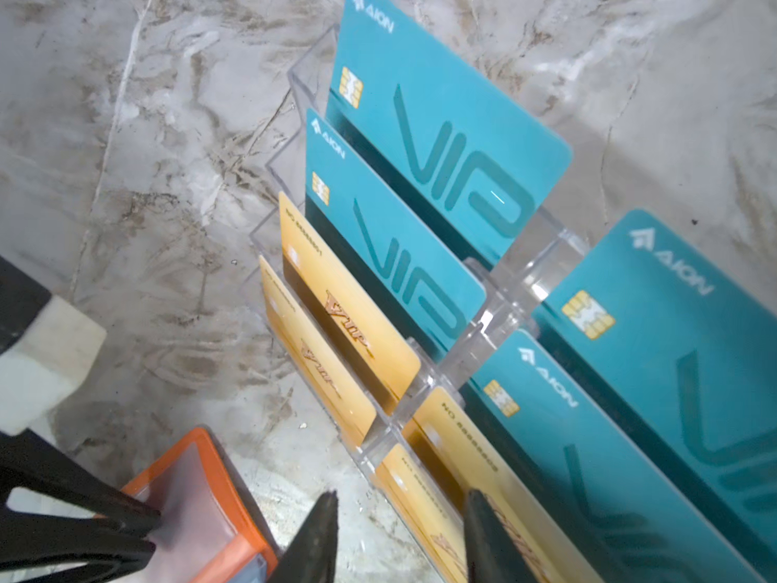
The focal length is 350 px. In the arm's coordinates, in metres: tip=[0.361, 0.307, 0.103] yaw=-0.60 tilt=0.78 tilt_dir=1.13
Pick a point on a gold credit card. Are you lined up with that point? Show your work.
Gold credit card: pixel (347, 403)
Spot straight below the gripper: (415, 488)
Error right in the picture ≈ -0.031 m
Error up in the picture ≈ 0.030 m
Picture right, in the arm's axes = (cos(yaw), sin(yaw)) = (cos(-0.60), sin(-0.60)) = (0.825, -0.565)
Picture up, in the arm's axes = (-sin(yaw), cos(yaw)) = (0.565, 0.825)
Move = error right × picture right + error up × picture up = -0.031 × (0.825, -0.565) + 0.030 × (0.565, 0.825) = (-0.009, 0.042) m
Goal = tip + move = (0.361, 0.307) + (-0.009, 0.042) = (0.352, 0.349) m
Distance to move = √((-0.009)² + 0.042²) = 0.043 m
Lined up (within 0.02 m)? 0.043 ≥ 0.02, so no
